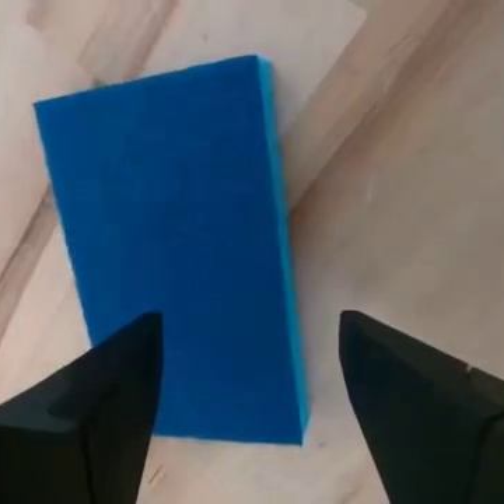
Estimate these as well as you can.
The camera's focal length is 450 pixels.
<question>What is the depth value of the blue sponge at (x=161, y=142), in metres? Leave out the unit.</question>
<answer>0.114</answer>
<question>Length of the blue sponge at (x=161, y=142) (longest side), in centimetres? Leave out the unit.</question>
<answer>10.1</answer>
